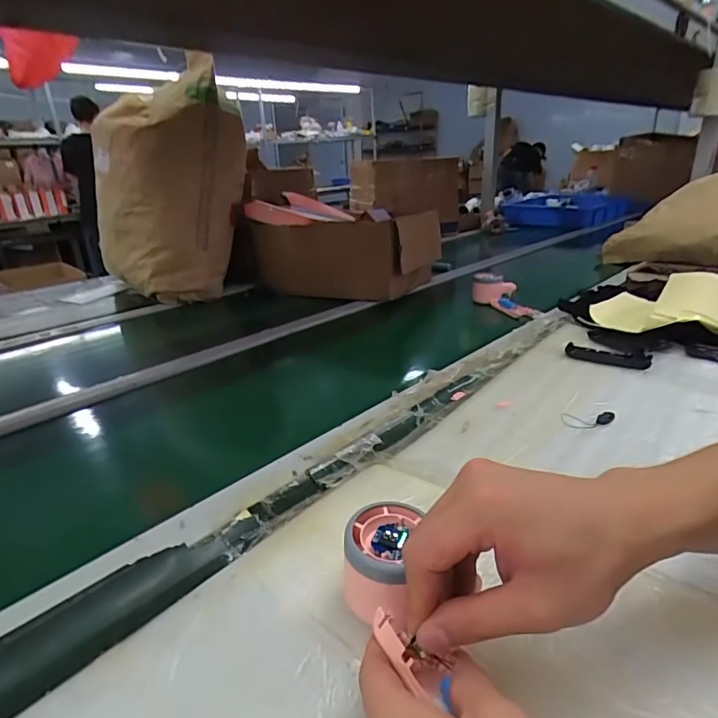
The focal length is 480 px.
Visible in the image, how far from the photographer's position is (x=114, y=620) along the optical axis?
309 mm

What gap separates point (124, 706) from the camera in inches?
9.97

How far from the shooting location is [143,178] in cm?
94.7

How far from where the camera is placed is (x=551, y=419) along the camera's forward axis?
1.698 ft

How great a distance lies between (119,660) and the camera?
27.7cm

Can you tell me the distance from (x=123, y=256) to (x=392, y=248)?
0.58 meters

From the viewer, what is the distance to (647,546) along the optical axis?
0.731ft

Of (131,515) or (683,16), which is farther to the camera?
(683,16)

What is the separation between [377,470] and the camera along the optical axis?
43.2 cm

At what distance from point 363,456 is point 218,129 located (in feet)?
2.65

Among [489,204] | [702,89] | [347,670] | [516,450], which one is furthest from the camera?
[489,204]

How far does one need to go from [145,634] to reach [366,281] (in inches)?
35.59

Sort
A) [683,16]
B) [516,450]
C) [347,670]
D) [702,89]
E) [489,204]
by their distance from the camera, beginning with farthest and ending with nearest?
[489,204]
[702,89]
[683,16]
[516,450]
[347,670]

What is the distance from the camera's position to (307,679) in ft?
0.87

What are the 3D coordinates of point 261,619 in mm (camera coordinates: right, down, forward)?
(-61, 161, 296)

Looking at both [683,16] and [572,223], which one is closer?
[683,16]

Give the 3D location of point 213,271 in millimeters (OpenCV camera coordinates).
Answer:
(-324, -195, 1060)

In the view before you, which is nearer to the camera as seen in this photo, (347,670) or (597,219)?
(347,670)

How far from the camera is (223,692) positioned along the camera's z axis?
26.0 cm

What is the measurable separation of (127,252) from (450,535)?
1023mm

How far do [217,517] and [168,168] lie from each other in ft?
2.61

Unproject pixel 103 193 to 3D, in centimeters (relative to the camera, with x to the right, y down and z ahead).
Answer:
(-51.7, -33.5, 96.5)

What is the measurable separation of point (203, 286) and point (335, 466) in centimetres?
72.8
